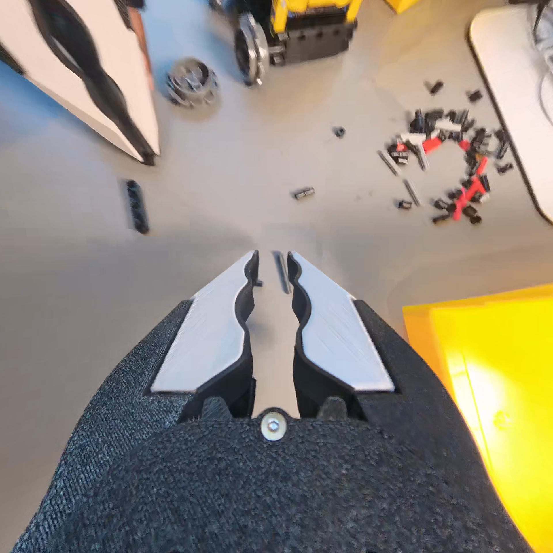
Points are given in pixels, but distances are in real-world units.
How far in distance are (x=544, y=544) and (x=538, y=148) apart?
320 millimetres

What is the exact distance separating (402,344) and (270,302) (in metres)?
0.109

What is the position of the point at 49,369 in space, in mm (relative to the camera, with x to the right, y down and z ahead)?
(-150, 61, 153)

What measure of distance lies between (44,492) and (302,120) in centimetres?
31.9

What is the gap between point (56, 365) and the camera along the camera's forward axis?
0.506ft

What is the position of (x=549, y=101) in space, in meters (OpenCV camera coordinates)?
(0.255, -0.163, 0.216)

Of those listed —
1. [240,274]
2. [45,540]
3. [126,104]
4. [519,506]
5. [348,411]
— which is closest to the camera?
[45,540]

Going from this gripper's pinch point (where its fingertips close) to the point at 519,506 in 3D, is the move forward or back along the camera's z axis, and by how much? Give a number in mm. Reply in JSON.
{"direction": "forward", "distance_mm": 20}

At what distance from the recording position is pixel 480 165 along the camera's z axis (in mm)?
203

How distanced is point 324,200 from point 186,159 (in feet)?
0.373

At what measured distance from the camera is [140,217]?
16.7 centimetres

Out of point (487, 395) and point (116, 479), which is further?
point (487, 395)

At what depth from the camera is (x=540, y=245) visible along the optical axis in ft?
0.672

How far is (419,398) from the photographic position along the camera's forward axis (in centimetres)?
6.1

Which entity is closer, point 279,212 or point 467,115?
point 279,212

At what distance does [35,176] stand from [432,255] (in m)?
0.311

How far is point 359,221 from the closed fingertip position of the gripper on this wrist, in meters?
0.084

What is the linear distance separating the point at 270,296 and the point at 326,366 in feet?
0.357

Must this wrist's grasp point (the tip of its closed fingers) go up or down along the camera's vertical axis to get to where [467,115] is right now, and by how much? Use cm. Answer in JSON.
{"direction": "up", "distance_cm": 13.2}

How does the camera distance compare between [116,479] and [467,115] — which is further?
[467,115]

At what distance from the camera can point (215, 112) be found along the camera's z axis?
0.622ft

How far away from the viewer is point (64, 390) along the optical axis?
0.153m

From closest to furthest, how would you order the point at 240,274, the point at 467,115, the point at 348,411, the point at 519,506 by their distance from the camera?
the point at 348,411 → the point at 240,274 → the point at 519,506 → the point at 467,115

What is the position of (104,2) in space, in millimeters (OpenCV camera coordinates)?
(-90, -143, 121)

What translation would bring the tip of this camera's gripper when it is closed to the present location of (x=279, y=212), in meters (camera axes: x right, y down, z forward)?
(0.002, -0.036, 0.032)

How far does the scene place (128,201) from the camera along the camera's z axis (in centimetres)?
17.3

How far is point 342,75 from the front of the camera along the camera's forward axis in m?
0.207
